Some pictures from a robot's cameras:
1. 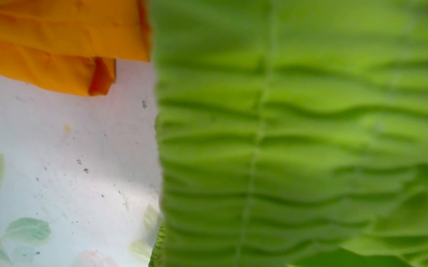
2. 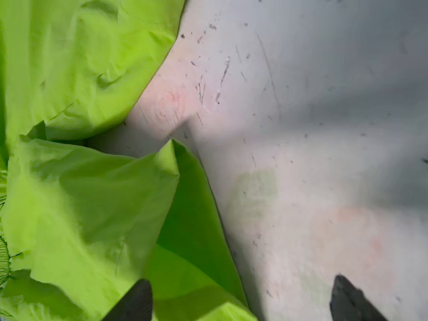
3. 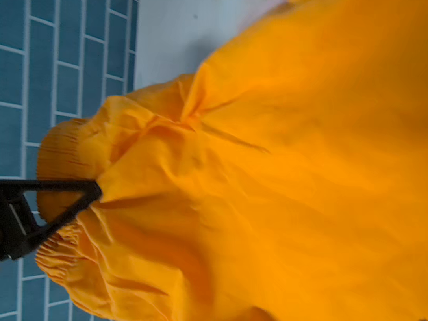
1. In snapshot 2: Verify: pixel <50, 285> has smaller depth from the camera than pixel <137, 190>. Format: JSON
{"answer": false}
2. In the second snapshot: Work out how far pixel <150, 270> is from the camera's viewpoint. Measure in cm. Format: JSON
{"answer_cm": 15.9}
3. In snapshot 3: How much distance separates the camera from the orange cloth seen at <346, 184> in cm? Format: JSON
{"answer_cm": 16.0}
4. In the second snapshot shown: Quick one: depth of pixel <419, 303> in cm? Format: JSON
{"answer_cm": 11.0}
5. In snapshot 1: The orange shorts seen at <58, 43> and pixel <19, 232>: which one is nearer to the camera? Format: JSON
{"answer": "orange shorts seen at <58, 43>"}
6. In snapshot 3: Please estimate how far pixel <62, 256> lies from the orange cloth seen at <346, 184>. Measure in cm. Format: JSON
{"answer_cm": 26.4}
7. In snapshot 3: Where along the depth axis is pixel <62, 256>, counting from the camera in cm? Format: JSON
{"answer_cm": 28.3}
